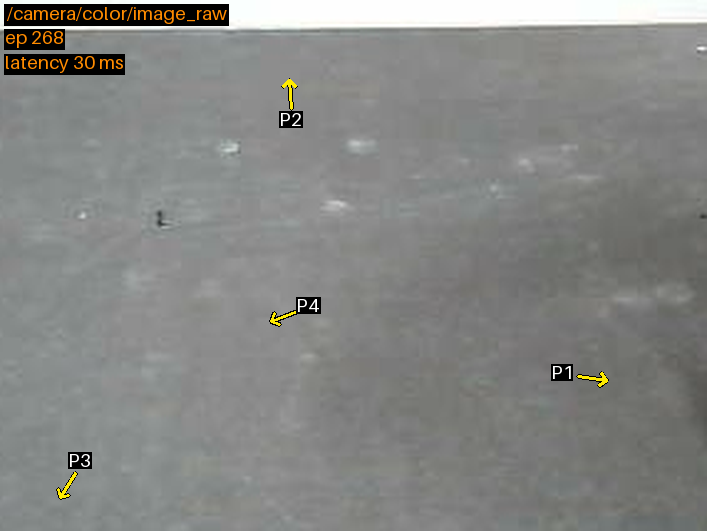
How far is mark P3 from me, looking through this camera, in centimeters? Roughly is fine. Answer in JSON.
{"estimate_cm": 32}
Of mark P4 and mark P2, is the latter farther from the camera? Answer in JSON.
{"estimate": true}
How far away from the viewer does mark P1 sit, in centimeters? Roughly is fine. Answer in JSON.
{"estimate_cm": 39}
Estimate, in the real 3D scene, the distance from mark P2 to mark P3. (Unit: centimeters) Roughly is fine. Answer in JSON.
{"estimate_cm": 38}
